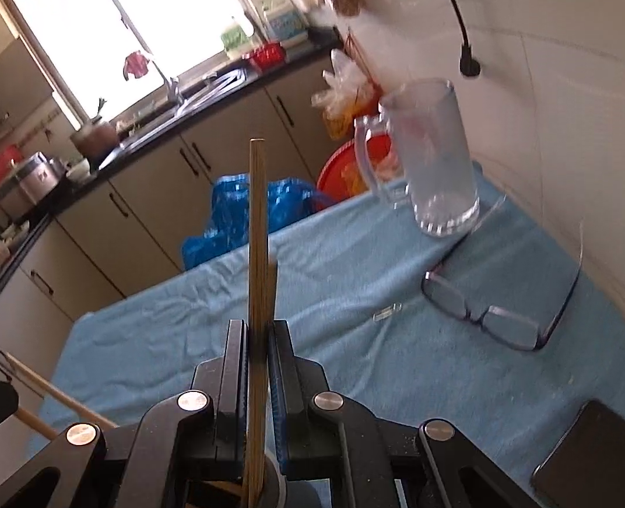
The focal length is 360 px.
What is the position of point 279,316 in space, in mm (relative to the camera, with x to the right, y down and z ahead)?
(-35, 69, 388)

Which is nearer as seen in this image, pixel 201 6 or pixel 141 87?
pixel 201 6

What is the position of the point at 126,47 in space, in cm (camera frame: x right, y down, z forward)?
(-94.4, -109.9, 147.2)

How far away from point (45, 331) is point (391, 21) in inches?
58.01

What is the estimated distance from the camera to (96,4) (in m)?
1.285

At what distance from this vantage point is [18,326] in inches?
35.78

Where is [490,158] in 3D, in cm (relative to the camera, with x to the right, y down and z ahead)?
(34.9, -17.6, 61.4)

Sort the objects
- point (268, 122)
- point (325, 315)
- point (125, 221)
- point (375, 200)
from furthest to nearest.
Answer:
point (125, 221), point (268, 122), point (375, 200), point (325, 315)

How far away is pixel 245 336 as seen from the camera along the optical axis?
0.114 metres

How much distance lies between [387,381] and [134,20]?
1.968m

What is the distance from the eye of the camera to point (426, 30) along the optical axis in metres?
0.561

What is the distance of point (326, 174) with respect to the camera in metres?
0.842

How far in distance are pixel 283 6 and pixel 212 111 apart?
66.8cm

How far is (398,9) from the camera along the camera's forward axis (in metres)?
0.605

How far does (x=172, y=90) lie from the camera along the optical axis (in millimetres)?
1431

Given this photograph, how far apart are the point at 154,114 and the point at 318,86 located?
0.929 meters

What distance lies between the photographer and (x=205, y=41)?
1.548 meters

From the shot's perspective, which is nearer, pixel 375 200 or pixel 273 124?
pixel 375 200

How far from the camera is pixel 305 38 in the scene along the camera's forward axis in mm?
1416

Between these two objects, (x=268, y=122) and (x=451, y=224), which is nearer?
(x=451, y=224)

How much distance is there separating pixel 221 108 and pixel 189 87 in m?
0.516

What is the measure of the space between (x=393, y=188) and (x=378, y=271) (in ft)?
0.481

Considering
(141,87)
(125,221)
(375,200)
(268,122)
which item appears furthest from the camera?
(141,87)
